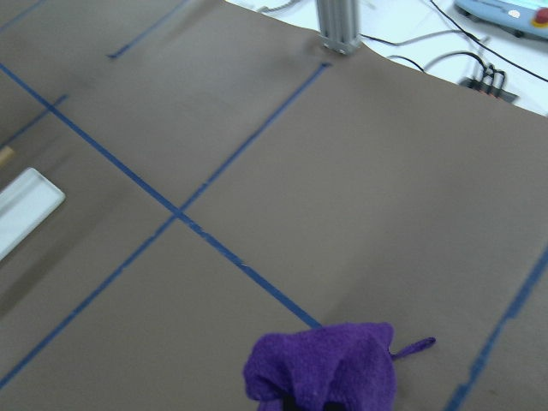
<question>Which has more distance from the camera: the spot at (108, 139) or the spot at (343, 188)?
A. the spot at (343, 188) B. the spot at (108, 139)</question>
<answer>B. the spot at (108, 139)</answer>
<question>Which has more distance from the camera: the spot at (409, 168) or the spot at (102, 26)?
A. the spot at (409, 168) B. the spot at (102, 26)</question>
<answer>B. the spot at (102, 26)</answer>
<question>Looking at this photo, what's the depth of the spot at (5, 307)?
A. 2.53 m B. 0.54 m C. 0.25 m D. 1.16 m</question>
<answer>B. 0.54 m</answer>
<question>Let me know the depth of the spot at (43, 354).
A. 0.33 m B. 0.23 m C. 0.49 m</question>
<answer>C. 0.49 m</answer>
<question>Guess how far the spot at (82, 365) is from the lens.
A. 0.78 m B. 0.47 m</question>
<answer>B. 0.47 m</answer>
